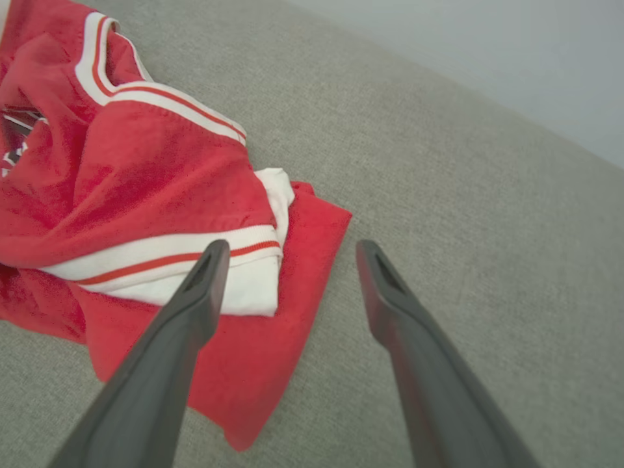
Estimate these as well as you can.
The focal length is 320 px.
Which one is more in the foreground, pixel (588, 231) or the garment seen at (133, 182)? garment seen at (133, 182)
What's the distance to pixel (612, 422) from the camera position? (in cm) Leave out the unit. 19.1
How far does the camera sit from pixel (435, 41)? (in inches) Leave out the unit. 18.5
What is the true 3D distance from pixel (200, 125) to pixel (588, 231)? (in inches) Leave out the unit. 11.7
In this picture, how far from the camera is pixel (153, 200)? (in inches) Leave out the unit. 5.4
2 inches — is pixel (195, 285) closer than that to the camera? no
